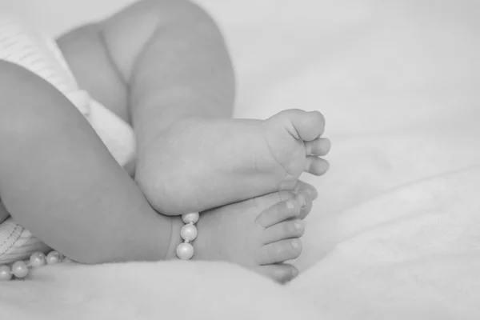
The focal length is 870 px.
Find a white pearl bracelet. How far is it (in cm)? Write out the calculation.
Pixel: (188, 235)
Edges: (183, 259), (193, 212)
Span in pixels = sqrt((193 - 183)^2 + (259 - 212)^2) = 48 px
Physical span: about 2.3 cm
Distance = focal length * physical span / span in pixels = 870 * 2.3 / 48 = 41.7 cm
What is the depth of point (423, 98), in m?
0.535
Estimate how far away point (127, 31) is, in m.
0.505
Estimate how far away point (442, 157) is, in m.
0.467
